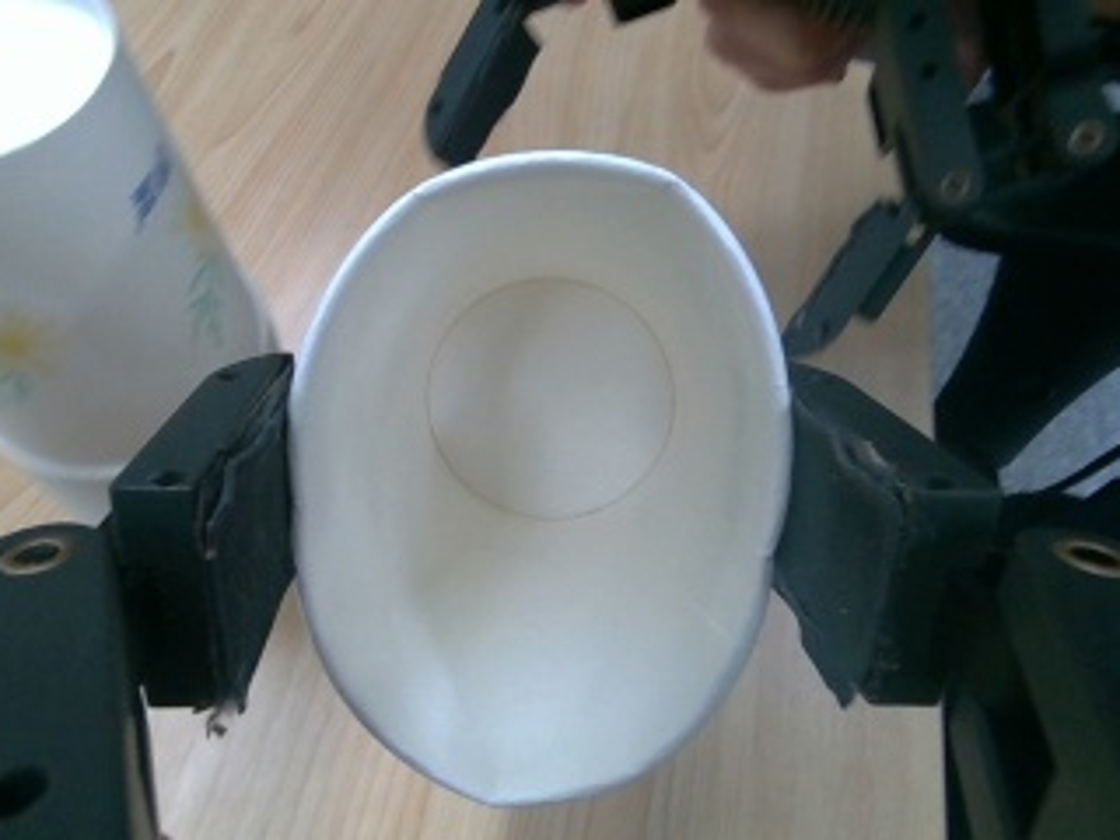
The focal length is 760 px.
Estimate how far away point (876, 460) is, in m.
0.076
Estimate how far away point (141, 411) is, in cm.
15.2
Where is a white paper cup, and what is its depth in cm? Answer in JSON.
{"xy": [540, 421], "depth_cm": 11.9}
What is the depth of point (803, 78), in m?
0.199
